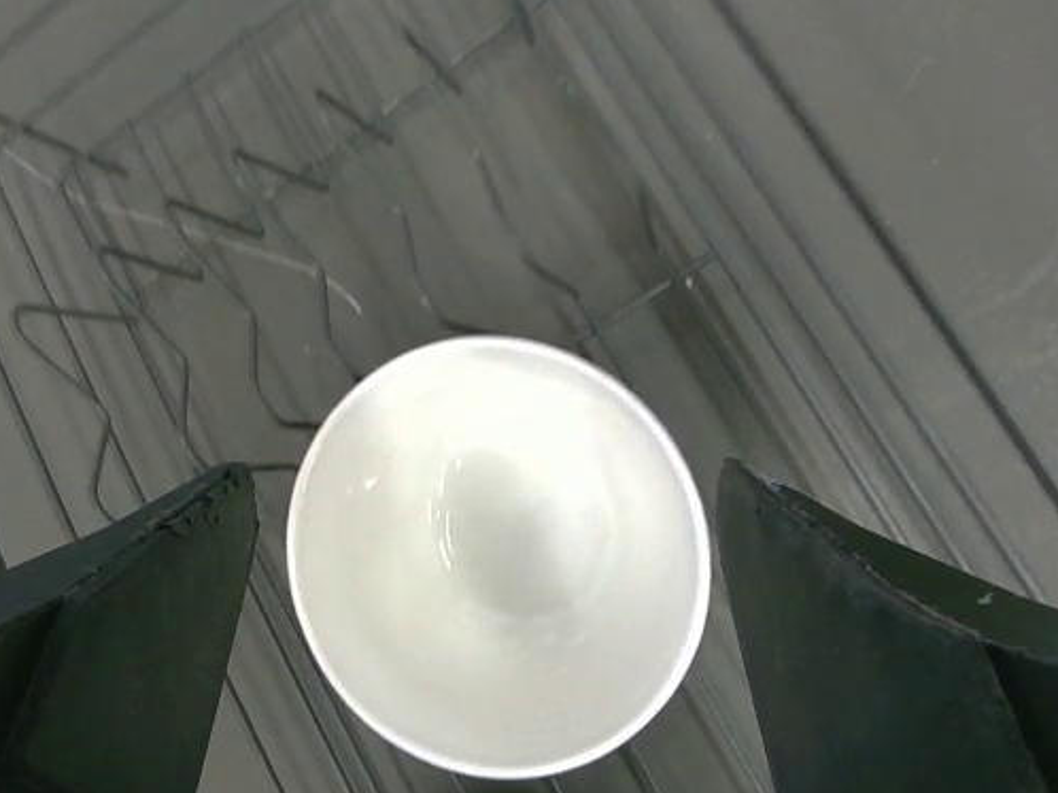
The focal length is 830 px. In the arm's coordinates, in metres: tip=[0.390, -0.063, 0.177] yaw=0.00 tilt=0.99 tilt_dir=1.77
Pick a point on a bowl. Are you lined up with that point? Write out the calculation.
Bowl: at (500, 545)
Going straight down, the gripper lands at: (595, 470)
Offset right in the image ≈ -0.033 m
Offset up in the image ≈ -0.025 m
Image right, in the arm's axes = (cos(yaw), sin(yaw)) = (cos(0.00), sin(0.00)) = (1.000, 0.000)
Image up, in the arm's axes = (-sin(yaw), cos(yaw)) = (0.000, 1.000)
Move = offset right × image right + offset up × image up = -0.033 × (1.000, 0.000) + (-0.025) × (0.000, 1.000) = (-0.033, -0.025) m
Goal = tip + move = (0.390, -0.063) + (-0.033, -0.025) = (0.357, -0.088) m
Distance to move = √((-0.033)² + (-0.025)²) = 0.041 m
Lined up (within 0.02 m)? 0.041 ≥ 0.02, so no
